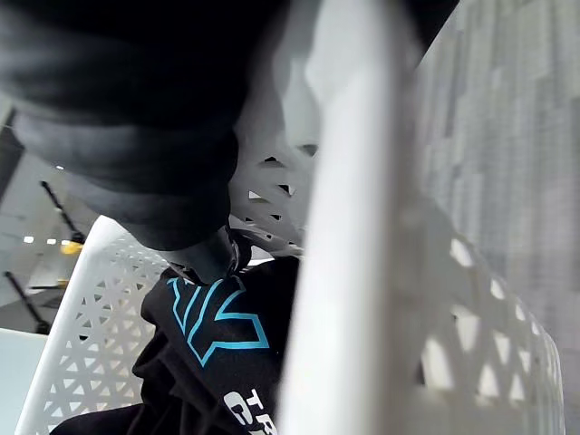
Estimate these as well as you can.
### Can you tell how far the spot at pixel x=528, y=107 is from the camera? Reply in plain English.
Measured from the camera, the spot at pixel x=528, y=107 is 65.2 cm away.

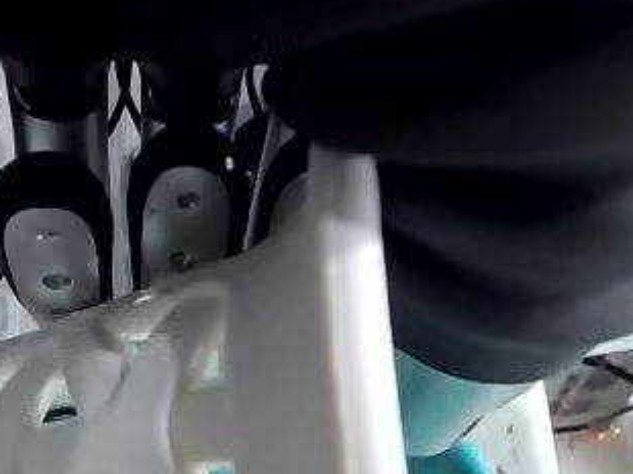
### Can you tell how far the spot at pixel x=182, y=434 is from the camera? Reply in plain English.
Measured from the camera, the spot at pixel x=182, y=434 is 6.7 cm away.

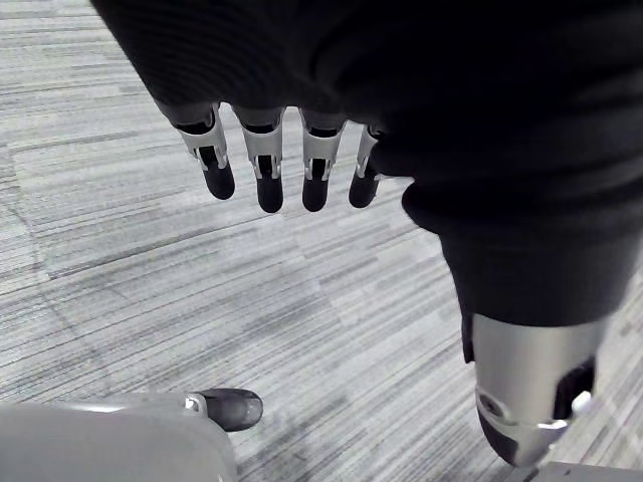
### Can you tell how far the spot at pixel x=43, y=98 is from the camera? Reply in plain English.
Measured from the camera, the spot at pixel x=43, y=98 is 67.0 cm away.

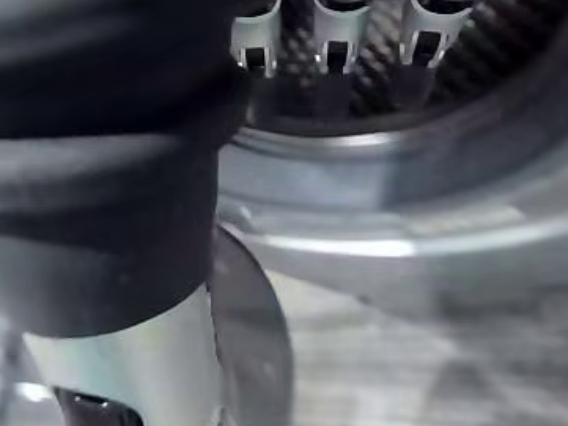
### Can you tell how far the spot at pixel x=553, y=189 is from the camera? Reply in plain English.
Measured from the camera, the spot at pixel x=553, y=189 is 32.9 cm away.

